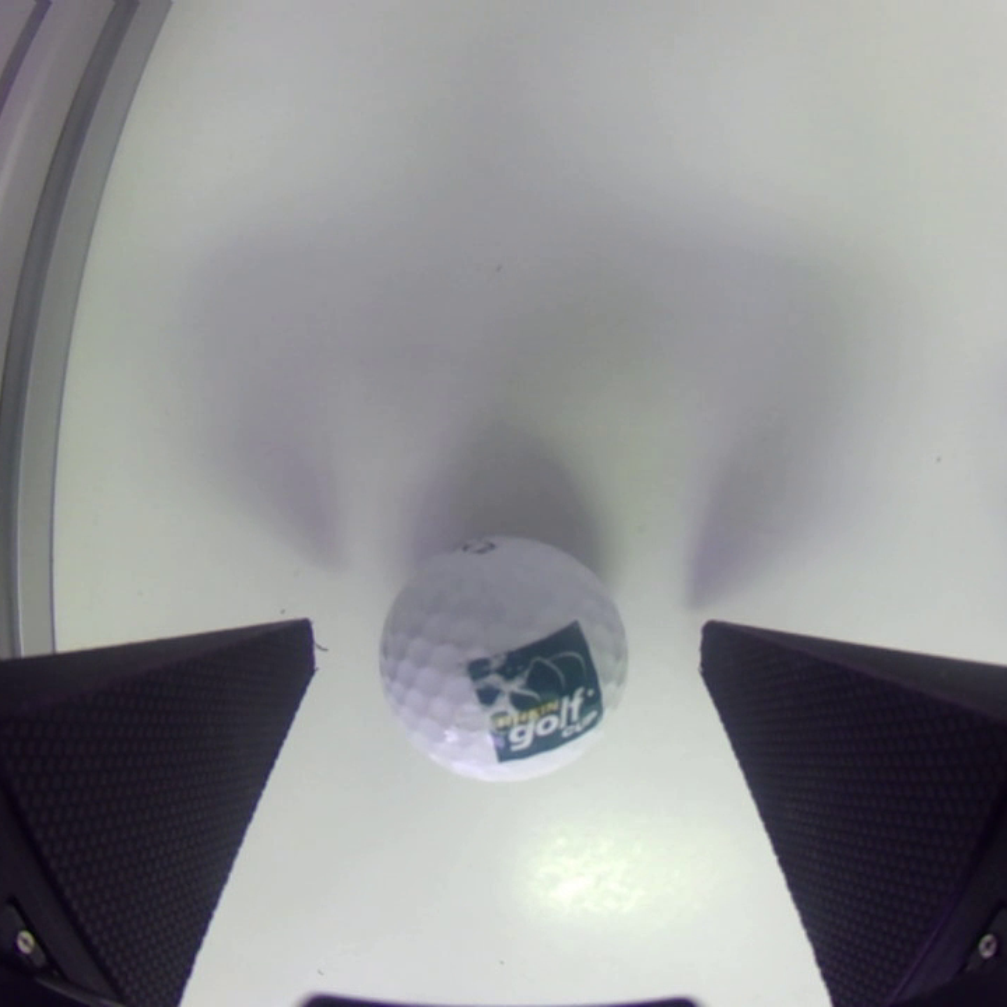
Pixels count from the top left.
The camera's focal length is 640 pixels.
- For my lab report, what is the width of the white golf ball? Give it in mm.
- about 39 millimeters
